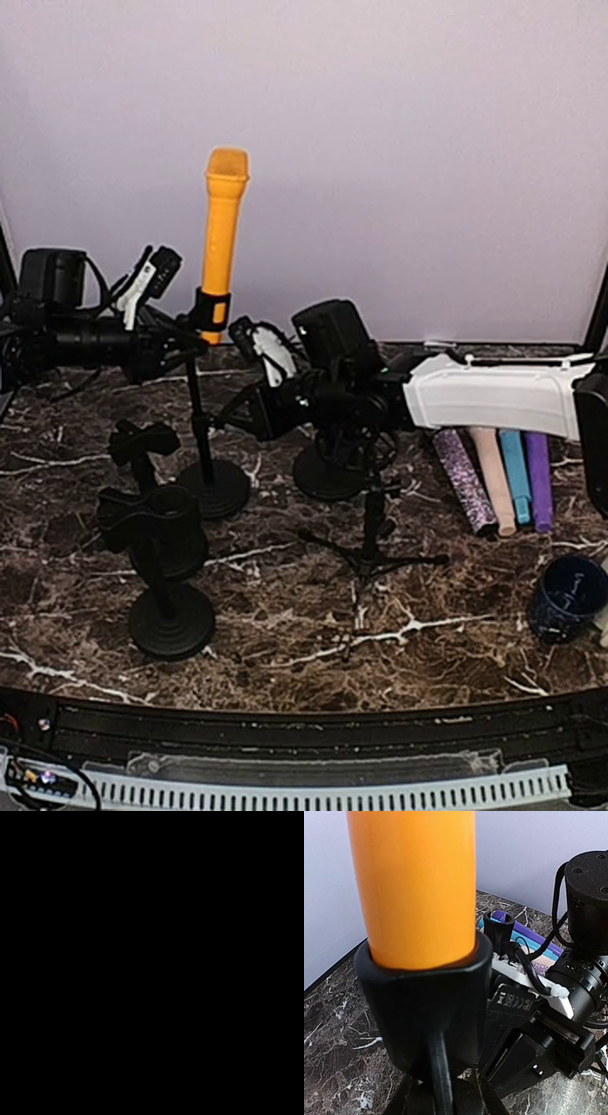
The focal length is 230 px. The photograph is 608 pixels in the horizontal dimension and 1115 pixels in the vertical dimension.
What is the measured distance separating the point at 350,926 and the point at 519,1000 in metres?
0.48

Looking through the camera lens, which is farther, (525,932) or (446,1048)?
(525,932)

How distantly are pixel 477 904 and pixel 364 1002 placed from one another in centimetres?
46.7

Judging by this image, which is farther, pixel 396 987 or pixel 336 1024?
pixel 336 1024

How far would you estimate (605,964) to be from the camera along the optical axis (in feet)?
0.54

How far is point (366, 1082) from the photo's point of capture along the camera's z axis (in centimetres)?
29.8

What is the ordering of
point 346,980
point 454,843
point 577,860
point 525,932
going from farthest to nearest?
point 525,932 > point 346,980 > point 577,860 > point 454,843

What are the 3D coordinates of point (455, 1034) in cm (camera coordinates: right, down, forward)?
(0.0, 2.0, 6.2)

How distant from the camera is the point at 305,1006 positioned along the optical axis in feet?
1.24

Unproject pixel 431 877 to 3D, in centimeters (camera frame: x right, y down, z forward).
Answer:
(-0.5, -1.7, 4.3)

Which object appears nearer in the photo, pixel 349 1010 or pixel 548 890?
pixel 349 1010

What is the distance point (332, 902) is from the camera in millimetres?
416

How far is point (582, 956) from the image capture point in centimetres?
17.5

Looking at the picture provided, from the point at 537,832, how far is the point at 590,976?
25.31 inches

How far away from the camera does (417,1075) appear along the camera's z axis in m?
0.07

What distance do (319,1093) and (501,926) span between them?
0.36m

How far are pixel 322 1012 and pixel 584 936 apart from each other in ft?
1.43

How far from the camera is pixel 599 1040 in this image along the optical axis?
0.29 meters

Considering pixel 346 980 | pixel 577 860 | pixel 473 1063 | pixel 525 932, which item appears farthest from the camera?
pixel 525 932

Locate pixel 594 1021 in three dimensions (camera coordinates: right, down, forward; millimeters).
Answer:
(143, 59, 198)

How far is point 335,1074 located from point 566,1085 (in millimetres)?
388

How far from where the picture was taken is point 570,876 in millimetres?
134

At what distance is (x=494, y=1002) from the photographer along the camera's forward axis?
10.7 cm
